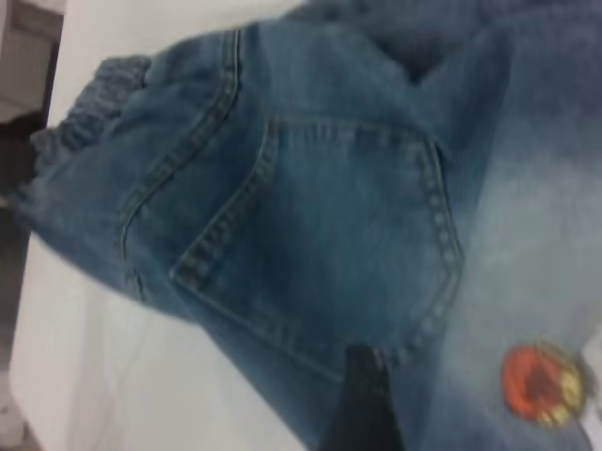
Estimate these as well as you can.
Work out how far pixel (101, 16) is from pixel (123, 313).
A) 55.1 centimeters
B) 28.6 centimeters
B
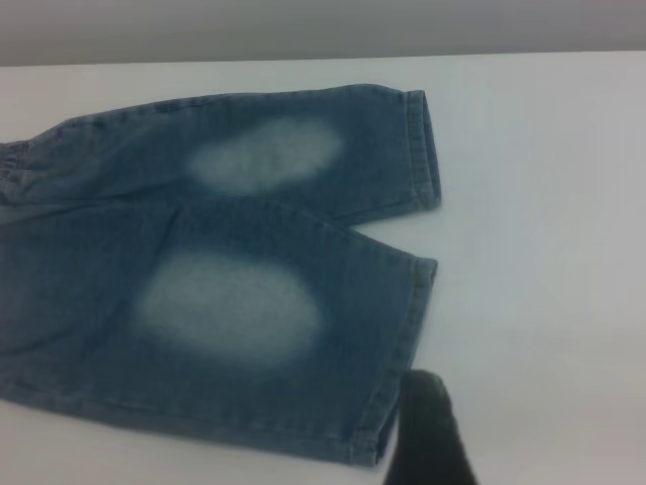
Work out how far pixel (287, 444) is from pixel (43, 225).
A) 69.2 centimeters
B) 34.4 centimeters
B
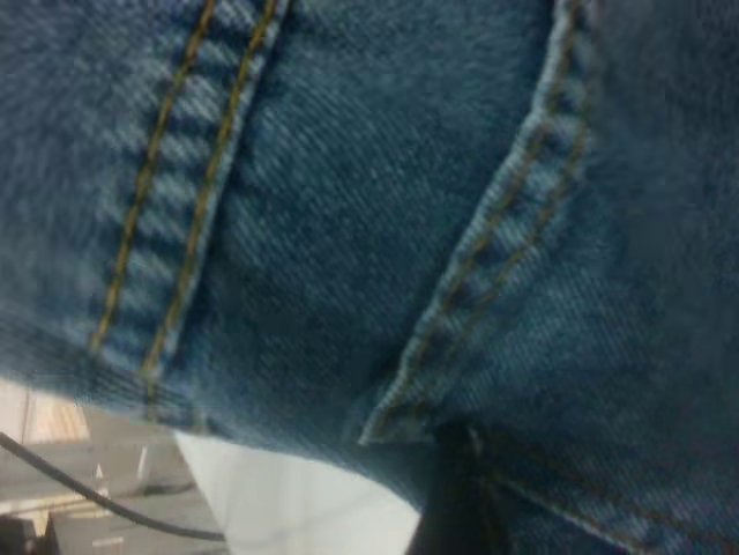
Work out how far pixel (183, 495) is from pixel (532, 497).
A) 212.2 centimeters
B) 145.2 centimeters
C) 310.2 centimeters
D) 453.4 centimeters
B
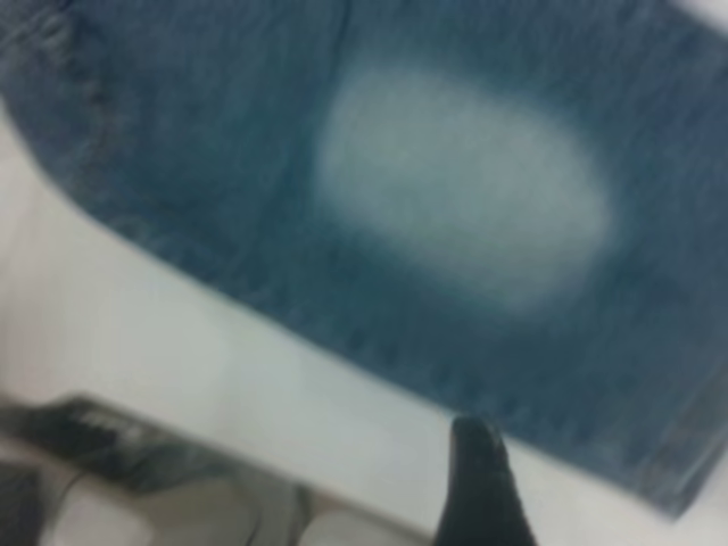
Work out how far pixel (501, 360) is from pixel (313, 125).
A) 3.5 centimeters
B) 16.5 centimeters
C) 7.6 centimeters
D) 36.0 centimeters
B
